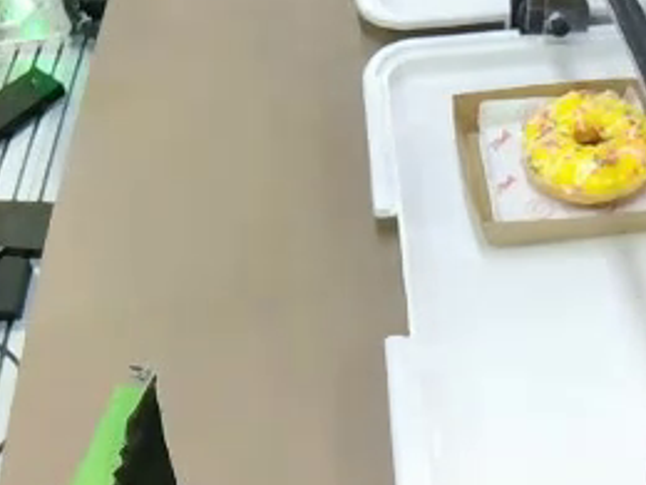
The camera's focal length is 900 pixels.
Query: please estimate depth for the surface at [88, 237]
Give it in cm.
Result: approximately 64.1 centimeters
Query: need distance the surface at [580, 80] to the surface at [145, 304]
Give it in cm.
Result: approximately 35.7 centimeters
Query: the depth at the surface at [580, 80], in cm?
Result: approximately 65.4 centimeters
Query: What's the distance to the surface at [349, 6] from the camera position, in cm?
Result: approximately 78.3 centimeters
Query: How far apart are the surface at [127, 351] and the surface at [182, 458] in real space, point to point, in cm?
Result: approximately 8.9 centimeters
